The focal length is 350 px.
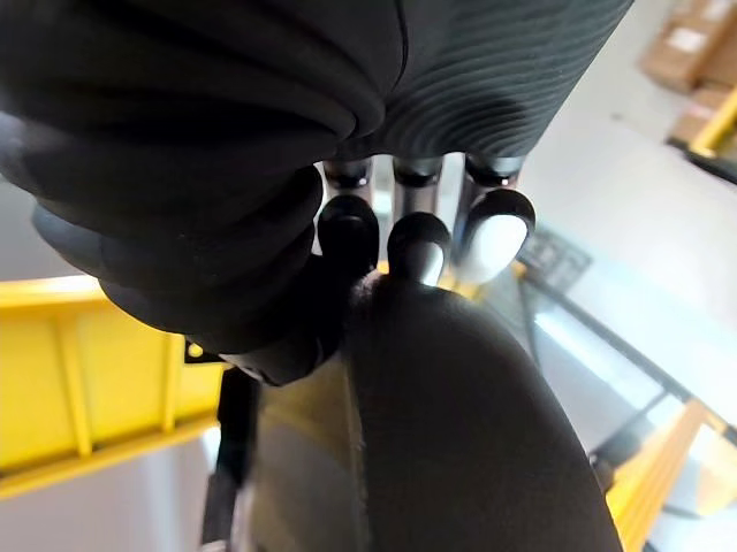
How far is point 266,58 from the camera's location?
43mm

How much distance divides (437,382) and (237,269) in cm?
4.3

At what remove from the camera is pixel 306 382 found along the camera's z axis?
0.09 m

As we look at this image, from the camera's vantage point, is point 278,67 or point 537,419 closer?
point 278,67

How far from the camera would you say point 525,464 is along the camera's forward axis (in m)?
0.06

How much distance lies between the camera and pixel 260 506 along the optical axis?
82 millimetres

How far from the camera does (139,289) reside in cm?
6.2

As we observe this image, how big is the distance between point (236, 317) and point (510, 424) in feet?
0.19

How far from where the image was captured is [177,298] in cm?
6.7

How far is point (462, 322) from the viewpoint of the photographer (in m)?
0.08

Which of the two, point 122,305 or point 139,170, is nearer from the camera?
point 139,170

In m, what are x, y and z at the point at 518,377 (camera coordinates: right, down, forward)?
(0.034, 0.018, 0.073)

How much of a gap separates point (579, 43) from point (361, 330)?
0.07m

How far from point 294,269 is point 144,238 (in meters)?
0.03

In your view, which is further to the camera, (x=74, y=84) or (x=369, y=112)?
(x=369, y=112)

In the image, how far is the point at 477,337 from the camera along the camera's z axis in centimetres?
7.8

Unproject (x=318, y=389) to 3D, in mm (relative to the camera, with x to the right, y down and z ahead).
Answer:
(-9, 23, 80)

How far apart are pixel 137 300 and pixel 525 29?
0.09 m

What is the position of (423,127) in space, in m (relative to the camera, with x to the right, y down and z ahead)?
(0.015, -0.039, 0.082)

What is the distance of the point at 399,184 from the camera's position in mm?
126

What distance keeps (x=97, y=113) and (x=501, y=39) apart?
6.3 cm
